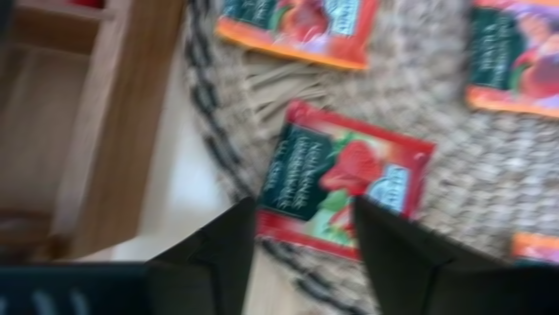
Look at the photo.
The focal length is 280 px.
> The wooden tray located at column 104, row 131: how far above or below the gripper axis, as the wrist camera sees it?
Nudge it 3.0 cm up.
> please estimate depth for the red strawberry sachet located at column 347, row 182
It's about 13.6 cm away.
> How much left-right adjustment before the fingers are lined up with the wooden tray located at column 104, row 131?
Probably 7.5 cm to the left.
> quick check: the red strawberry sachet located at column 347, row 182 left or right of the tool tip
right
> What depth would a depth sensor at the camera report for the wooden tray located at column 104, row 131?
That's 10.4 cm.
